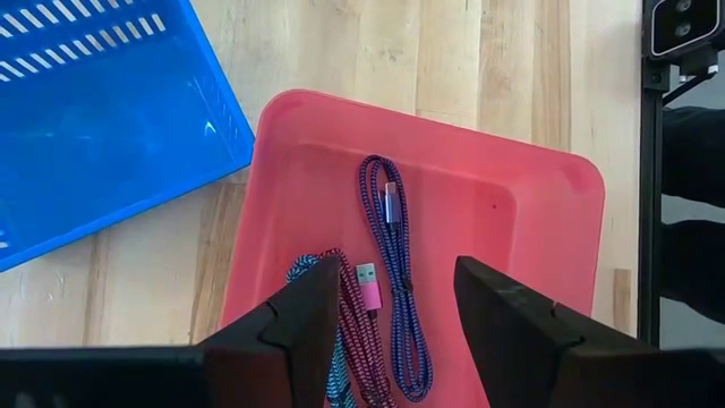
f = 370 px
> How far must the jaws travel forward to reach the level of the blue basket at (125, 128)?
12.1 cm.
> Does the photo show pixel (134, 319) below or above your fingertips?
Below.
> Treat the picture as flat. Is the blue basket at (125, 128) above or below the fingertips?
Above.
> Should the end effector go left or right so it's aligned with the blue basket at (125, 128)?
Left.
